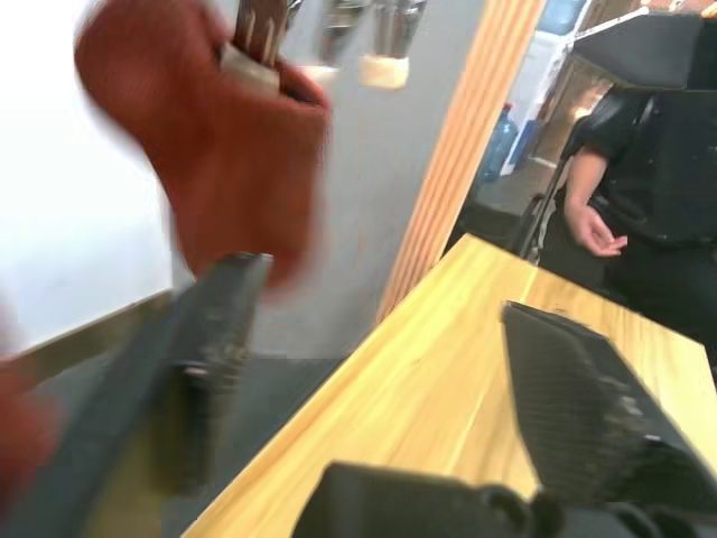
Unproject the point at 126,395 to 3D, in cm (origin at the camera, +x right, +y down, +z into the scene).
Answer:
(-3.4, 1.8, 6.4)

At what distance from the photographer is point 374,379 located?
1.182ft

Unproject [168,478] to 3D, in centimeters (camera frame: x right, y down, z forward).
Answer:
(-3.0, 3.3, 7.0)

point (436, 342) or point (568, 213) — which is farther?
point (568, 213)

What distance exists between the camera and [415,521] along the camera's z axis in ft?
0.162

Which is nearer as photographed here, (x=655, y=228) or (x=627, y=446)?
(x=627, y=446)

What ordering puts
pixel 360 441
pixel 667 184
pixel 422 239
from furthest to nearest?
pixel 667 184
pixel 422 239
pixel 360 441

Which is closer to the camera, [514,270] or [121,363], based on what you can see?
[121,363]

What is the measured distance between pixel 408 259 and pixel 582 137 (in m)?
0.650

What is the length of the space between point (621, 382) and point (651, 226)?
3.274 ft

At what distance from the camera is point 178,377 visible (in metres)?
0.066

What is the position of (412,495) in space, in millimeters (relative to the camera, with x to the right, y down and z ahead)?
(7, 27, 52)

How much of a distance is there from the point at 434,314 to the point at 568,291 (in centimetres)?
16.2

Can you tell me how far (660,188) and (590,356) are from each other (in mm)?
1005

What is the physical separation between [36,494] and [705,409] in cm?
46.3

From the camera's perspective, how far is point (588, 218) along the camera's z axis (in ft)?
2.996

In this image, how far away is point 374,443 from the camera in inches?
12.20

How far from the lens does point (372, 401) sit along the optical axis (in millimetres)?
341

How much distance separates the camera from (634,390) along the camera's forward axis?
2.77 inches

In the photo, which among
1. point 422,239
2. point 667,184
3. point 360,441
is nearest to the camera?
point 360,441

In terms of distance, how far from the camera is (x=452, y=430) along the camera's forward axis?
32.4cm

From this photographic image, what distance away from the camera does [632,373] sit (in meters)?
0.074
